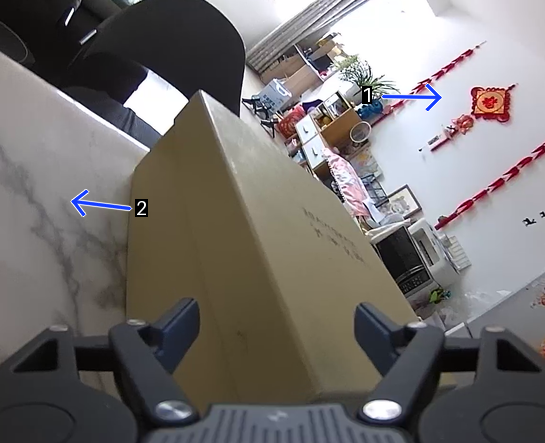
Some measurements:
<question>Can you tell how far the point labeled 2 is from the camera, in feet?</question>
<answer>0.9 ft</answer>
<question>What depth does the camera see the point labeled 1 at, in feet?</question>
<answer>9.3 ft</answer>
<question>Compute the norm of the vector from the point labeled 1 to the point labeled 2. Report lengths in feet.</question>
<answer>10.7 ft</answer>
